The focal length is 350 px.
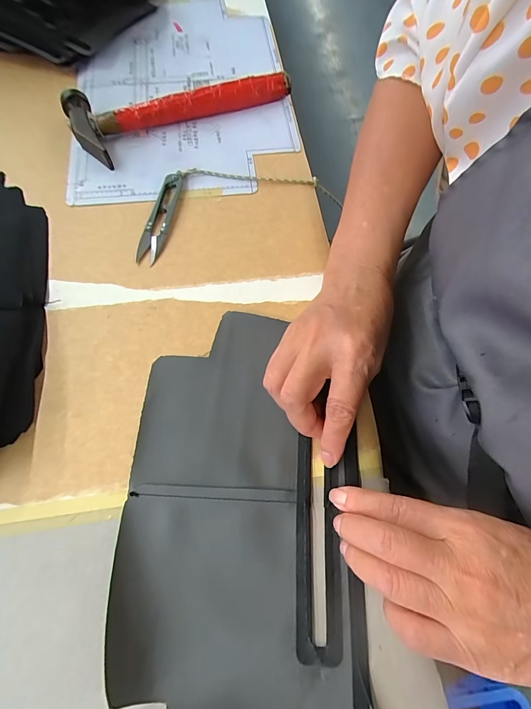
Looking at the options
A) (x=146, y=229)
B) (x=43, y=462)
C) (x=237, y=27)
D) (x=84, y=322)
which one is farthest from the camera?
(x=237, y=27)

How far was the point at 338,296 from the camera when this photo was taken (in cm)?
25.4

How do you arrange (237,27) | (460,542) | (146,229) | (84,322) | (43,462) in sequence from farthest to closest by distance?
1. (237,27)
2. (146,229)
3. (84,322)
4. (43,462)
5. (460,542)

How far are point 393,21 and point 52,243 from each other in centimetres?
35.4

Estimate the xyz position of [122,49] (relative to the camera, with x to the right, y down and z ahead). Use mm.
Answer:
(-174, -369, 424)

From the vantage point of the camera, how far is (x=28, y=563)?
0.233 meters

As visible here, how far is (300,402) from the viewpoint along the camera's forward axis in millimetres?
232

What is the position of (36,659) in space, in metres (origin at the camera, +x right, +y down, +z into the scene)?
(-0.140, 0.186, 0.214)

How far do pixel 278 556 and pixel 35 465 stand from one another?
0.610 ft

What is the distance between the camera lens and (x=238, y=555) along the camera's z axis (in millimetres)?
239

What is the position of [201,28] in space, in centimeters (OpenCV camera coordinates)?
(-8.6, -43.8, 47.1)

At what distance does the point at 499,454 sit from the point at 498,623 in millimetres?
80

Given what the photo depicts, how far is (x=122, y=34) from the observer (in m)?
0.446

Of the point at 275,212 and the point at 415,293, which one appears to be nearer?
the point at 415,293

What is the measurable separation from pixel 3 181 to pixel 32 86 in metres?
0.161

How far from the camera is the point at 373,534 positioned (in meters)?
0.199

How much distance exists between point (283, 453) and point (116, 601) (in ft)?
0.470

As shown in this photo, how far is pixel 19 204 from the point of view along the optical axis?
341 millimetres

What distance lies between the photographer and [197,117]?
390 millimetres

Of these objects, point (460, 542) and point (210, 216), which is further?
point (210, 216)

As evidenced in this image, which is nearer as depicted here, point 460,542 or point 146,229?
point 460,542

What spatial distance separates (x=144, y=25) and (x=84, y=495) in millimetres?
562

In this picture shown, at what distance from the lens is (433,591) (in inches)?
7.28
